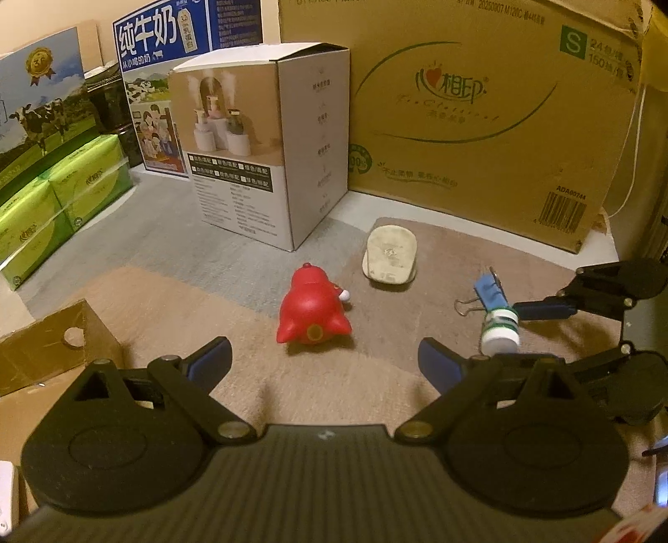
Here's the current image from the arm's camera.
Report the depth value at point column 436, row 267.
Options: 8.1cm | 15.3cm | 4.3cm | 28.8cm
28.8cm
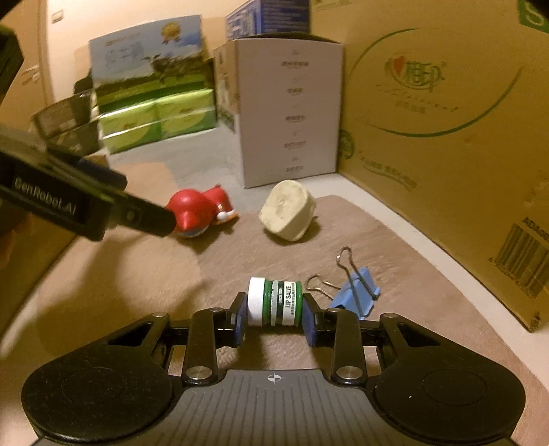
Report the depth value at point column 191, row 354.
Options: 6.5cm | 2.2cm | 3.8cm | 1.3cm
6.5cm
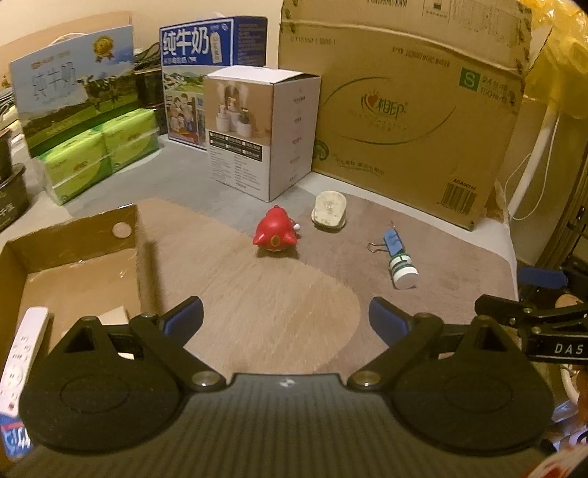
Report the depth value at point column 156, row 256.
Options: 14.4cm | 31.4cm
31.4cm
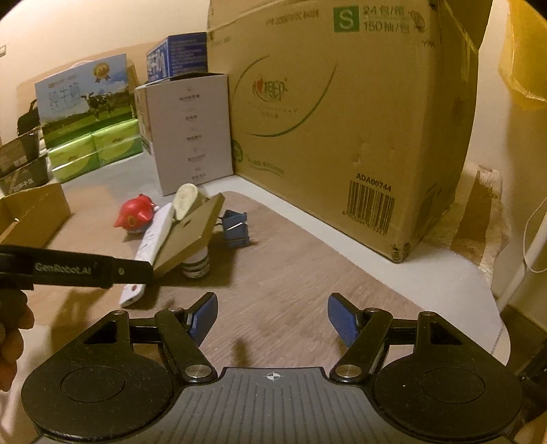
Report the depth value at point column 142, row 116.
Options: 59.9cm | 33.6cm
33.6cm
